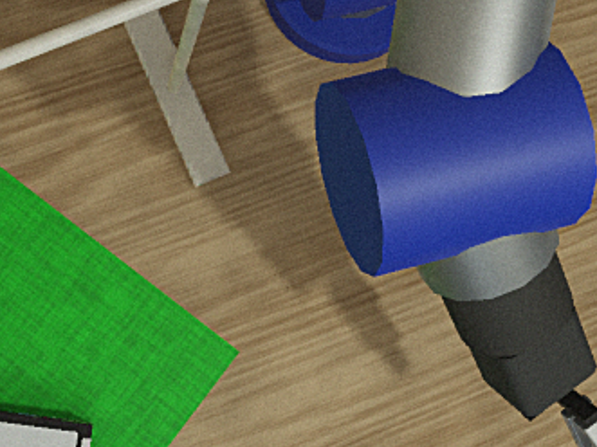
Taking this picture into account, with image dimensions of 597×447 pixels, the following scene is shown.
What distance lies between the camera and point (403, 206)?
56.5 cm

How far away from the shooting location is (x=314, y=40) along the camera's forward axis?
37.03 inches

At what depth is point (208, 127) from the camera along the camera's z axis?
93.6 centimetres

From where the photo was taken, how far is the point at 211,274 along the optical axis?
93.6 centimetres

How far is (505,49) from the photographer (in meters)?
0.575
